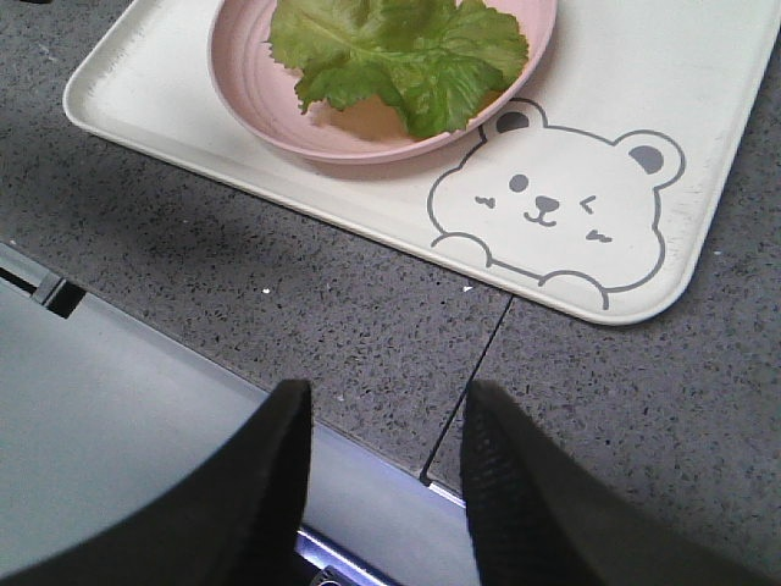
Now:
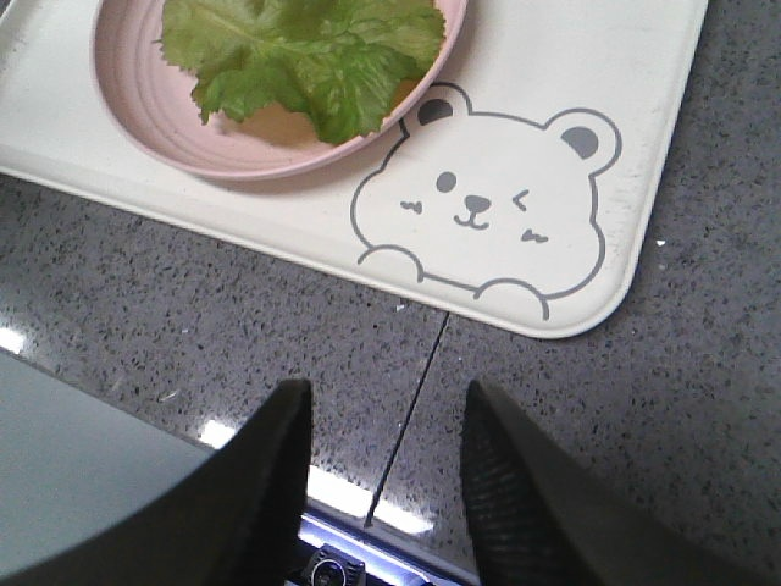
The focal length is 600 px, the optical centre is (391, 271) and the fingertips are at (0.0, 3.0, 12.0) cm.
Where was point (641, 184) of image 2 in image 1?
[701, 200]
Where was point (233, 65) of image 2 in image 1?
[336, 65]
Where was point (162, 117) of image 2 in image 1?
[264, 107]
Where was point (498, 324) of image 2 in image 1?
[560, 308]
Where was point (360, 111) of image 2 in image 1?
[449, 111]
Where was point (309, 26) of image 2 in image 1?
[404, 40]
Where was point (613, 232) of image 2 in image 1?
[673, 239]
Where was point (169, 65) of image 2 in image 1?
[275, 62]
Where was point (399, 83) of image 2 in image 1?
[486, 91]
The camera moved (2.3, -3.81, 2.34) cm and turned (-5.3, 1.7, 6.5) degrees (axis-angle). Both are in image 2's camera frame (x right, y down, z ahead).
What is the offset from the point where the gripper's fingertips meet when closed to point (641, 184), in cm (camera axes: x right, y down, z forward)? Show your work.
Same point in image 1: (701, 200)
Lens distortion: small
Without the rotation = (701, 200) rotated by (5.3, -1.7, -6.5) degrees = (671, 110)
Shift in y = 110 - 184 = -74 px
Pixels from centre = 110 - 271 = -161 px
Depth = (focal length · move down - pixels from centre · move ahead) / shift = (600 · (-3.81) - (-161) · 2.34) / (-74) = (-2286 - (-376.74)) / (-74) = -1909.26 / (-74) = 25.8 cm
Right of the camera = (x - centre x) · depth / focal length = (641 - 391) · 25.8 / 600 = 10.8 cm
Down from the camera = (y - centre y) · depth / focal length = (184 - 271) · 25.8 / 600 = -3.7 cm
Offset = (right, down, depth) - fingertips = (10.8, -3.7, 25.8) - (0.0, 3.0, 12.0) = (10.8, -6.7, 13.8) cm
Between the fingers? no
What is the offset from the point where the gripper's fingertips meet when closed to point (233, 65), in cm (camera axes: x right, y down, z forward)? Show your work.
Same point in image 1: (336, 65)
Lens distortion: small
Without the rotation = (336, 65) rotated by (5.3, -1.7, -6.5) degrees = (288, 9)
Shift in y = 9 - 65 = -56 px
Pixels from centre = 9 - 271 = -262 px
Depth = (focal length · move down - pixels from centre · move ahead) / shift = (600 · (-3.81) - (-262) · 2.34) / (-56) = (-2286 - (-613.08)) / (-56) = -1672.92 / (-56) = 29.9 cm
Right of the camera = (x - centre x) · depth / focal length = (233 - 391) · 29.9 / 600 = -7.9 cm
Down from the camera = (y - centre y) · depth / focal length = (65 - 271) · 29.9 / 600 = -10.3 cm
Offset = (right, down, depth) - fingertips = (-7.9, -10.3, 29.9) - (0.0, 3.0, 12.0) = (-7.9, -13.3, 17.9) cm
Between the fingers? no
